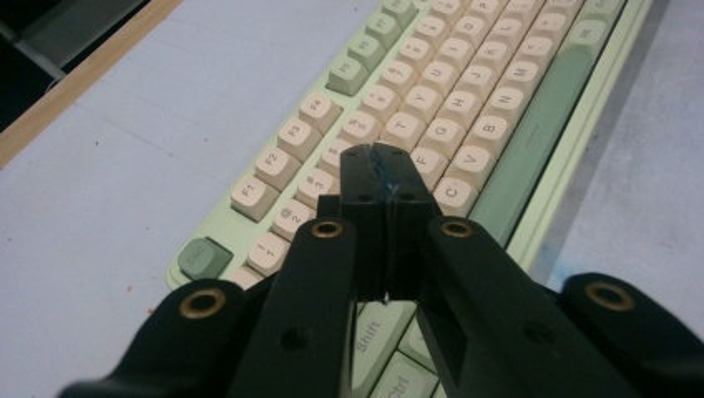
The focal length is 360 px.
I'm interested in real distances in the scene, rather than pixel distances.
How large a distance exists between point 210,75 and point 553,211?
26.9cm

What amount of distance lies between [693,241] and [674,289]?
24mm

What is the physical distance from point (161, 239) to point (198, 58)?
172 mm

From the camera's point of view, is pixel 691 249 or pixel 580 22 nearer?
pixel 691 249

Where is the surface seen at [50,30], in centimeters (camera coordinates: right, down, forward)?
(-105.8, -59.4, 126.1)

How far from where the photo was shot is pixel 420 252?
83 millimetres

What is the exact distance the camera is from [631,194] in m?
0.163

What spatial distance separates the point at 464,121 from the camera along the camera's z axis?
6.80 inches

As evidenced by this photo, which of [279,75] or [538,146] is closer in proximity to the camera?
[538,146]

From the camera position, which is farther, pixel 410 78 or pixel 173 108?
pixel 173 108

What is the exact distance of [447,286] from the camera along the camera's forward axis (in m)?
0.067

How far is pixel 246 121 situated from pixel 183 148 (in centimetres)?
5.0

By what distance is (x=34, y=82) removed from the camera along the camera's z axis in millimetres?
1301

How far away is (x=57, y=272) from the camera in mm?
229

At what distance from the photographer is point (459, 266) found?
6.6 centimetres

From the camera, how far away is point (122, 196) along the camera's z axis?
24.9 cm

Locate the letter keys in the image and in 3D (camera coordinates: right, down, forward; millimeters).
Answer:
[432, 163], at (37, -16, 162)

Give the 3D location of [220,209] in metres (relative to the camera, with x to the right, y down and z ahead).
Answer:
(-0.066, 0.006, 0.181)
